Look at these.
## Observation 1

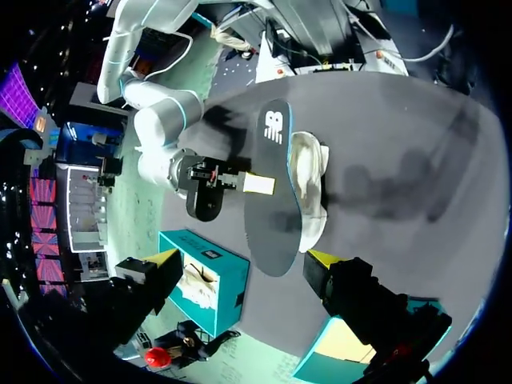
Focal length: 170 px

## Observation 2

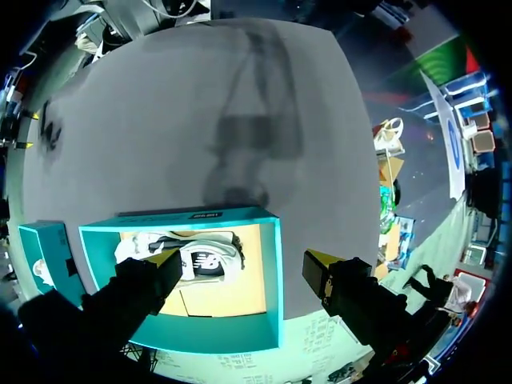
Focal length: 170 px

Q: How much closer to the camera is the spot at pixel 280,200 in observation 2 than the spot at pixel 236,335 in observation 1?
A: 1116 millimeters
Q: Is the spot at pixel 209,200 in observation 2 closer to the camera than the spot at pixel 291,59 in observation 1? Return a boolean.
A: True
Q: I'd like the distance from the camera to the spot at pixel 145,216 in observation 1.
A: 2853 millimeters
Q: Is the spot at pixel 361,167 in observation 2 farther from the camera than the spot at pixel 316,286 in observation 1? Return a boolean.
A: True
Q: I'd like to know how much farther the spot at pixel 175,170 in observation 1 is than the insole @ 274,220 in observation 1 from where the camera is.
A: 84 millimeters
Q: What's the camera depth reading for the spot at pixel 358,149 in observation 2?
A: 395 millimeters
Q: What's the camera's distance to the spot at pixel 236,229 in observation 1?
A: 563 millimeters
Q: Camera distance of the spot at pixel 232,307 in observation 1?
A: 479 millimeters
